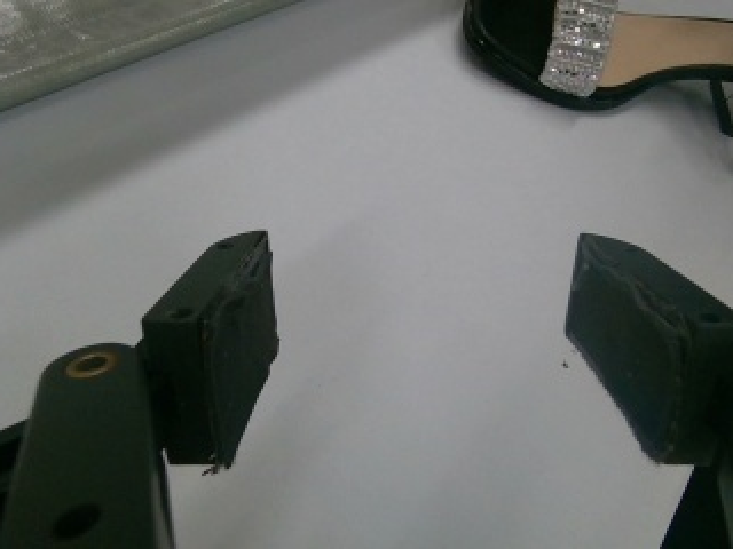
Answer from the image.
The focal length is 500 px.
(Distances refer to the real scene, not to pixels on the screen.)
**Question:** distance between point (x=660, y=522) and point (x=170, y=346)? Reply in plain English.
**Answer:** Roughly 7.6 inches in a straight line.

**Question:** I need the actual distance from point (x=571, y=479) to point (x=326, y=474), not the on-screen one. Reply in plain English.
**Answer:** Around 3.6 inches, point to point.

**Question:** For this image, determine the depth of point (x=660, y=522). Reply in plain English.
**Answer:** 7.1 inches.

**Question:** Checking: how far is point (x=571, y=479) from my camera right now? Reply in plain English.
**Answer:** I'd say 7.0 inches.

